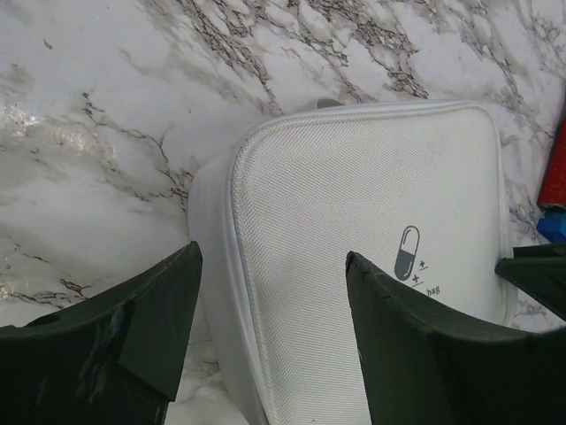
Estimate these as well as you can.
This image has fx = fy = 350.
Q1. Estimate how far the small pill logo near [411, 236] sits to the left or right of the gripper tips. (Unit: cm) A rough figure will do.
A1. Something like 10 cm to the right.

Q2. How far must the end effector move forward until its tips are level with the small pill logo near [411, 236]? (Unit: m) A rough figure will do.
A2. Approx. 0.07 m.

